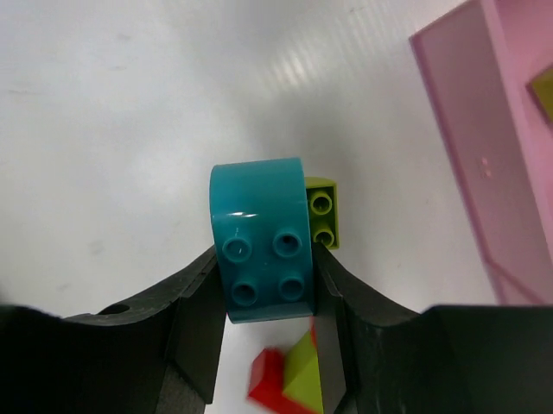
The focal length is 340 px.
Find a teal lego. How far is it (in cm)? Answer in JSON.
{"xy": [257, 200], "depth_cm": 11.3}
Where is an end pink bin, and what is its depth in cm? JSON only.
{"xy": [480, 55], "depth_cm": 12.6}
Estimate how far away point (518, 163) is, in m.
0.13
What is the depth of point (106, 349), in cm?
4.9
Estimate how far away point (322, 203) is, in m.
0.15
